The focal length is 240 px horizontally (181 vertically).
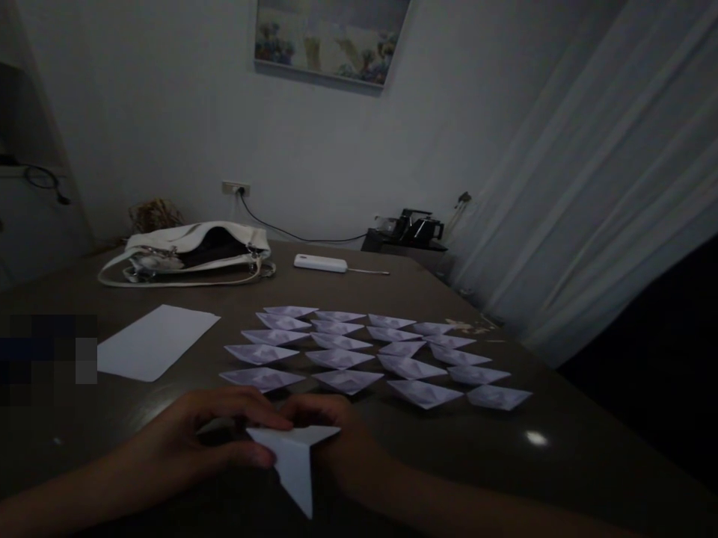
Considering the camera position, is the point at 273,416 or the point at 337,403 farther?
the point at 337,403

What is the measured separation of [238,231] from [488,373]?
0.581 metres

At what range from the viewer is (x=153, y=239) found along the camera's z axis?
46.2cm

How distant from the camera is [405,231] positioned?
1.510 m

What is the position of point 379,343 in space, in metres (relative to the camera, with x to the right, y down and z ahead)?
(0.030, 0.154, 0.376)

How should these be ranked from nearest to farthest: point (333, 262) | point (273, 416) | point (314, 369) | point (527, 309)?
point (273, 416) → point (314, 369) → point (333, 262) → point (527, 309)

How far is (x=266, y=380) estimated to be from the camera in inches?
10.11

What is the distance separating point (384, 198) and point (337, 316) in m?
1.293

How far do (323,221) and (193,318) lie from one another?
126.2cm

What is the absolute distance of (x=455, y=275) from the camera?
160.2 cm

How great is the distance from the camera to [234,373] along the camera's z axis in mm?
243

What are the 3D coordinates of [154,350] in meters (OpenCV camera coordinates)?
(-0.257, 0.137, 0.258)

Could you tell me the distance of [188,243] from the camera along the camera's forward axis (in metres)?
0.464

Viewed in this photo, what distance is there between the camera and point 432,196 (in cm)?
152.9

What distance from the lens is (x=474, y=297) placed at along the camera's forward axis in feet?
4.611

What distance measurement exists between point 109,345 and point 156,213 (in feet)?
3.825

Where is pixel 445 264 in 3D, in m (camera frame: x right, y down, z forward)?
(0.562, -0.043, 1.736)

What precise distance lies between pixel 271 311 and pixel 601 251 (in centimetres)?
114.8

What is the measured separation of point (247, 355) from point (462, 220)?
1672mm

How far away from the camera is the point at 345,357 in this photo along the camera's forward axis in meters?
0.327

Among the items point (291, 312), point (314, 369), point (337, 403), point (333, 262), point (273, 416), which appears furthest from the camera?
point (333, 262)

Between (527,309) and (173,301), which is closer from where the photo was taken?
(173,301)
